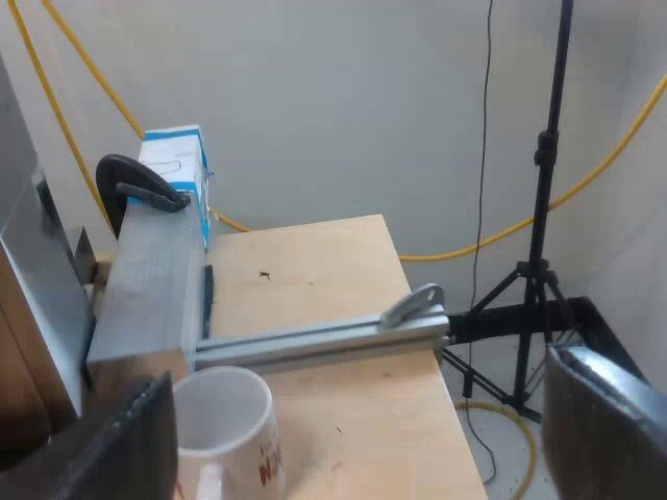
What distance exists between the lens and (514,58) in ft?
3.943

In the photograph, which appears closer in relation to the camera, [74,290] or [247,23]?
[74,290]

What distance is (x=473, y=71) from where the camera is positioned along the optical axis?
3.960 ft

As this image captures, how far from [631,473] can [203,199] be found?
77.0 centimetres

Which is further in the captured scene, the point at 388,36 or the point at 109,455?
the point at 388,36

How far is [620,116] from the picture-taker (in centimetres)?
132.1

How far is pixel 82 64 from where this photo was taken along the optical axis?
1.099 m

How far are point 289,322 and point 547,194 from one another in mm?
652

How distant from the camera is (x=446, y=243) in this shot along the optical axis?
1.409m

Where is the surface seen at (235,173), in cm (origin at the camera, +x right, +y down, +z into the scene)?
(-21.2, -17.3, 125.2)

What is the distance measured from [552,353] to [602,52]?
129.7 cm

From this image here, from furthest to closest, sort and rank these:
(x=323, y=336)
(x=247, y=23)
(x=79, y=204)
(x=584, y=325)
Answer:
(x=584, y=325)
(x=79, y=204)
(x=247, y=23)
(x=323, y=336)

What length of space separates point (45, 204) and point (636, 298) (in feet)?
4.083

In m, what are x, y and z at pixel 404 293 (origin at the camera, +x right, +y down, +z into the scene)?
(0.067, 0.034, 0.690)

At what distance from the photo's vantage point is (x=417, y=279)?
1.454 meters

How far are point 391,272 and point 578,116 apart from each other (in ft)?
2.579

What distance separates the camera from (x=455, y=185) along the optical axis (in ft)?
4.383

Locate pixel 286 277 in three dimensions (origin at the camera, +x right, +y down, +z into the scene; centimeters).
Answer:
(-6.5, 1.9, 73.0)

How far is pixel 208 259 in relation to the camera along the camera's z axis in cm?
77.2

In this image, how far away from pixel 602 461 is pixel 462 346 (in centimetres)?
159.0

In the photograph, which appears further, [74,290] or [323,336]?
[323,336]

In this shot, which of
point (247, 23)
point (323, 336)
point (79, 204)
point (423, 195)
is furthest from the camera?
point (423, 195)

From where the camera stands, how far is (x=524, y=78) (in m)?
1.226
